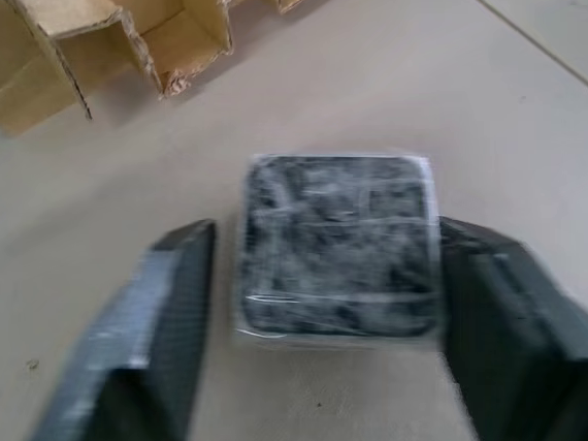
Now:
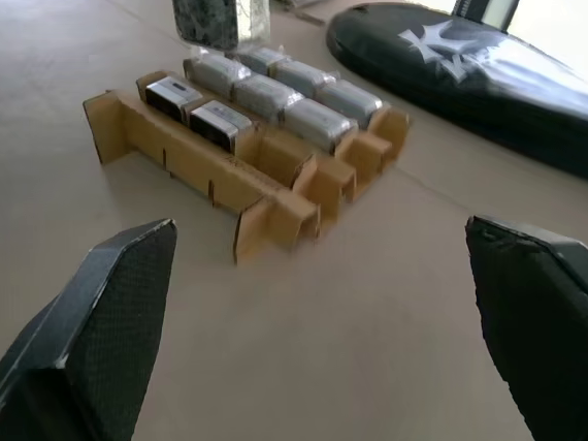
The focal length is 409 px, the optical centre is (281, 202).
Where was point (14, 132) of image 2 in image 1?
out of view
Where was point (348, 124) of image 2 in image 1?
out of view
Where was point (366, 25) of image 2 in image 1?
out of view
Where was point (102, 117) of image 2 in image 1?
out of view
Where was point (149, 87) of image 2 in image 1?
out of view
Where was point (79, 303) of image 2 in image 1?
on the gripper
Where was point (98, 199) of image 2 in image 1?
out of view
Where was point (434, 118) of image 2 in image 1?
out of view
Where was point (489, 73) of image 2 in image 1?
out of view
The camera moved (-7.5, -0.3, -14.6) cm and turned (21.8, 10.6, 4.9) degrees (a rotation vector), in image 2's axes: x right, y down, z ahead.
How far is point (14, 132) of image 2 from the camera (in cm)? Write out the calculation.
In image 1: out of view, so can't triangulate
Estimated depth ≈ 31.5 cm
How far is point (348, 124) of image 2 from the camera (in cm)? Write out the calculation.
In image 1: out of view, so can't triangulate
Estimated depth ≈ 28.3 cm
